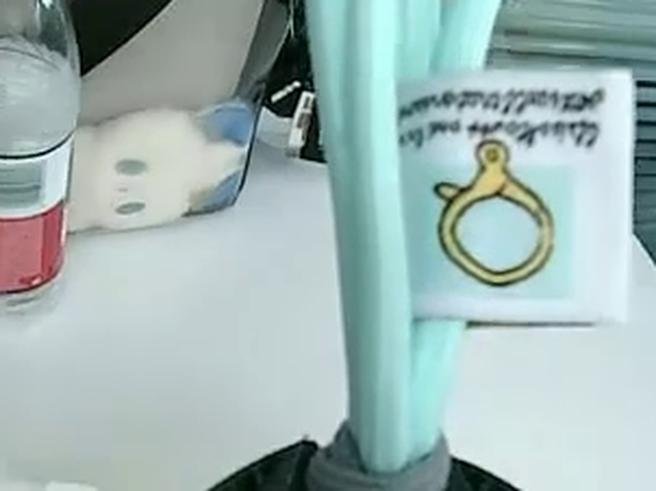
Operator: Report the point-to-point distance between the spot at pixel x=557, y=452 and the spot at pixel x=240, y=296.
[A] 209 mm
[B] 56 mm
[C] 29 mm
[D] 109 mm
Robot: A
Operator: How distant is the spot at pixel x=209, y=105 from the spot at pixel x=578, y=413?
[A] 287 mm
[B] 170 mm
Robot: A
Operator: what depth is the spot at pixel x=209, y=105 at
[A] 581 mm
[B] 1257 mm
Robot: A
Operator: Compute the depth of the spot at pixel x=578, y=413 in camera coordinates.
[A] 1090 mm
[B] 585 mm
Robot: B
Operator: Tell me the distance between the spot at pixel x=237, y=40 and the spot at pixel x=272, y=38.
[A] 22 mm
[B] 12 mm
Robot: A
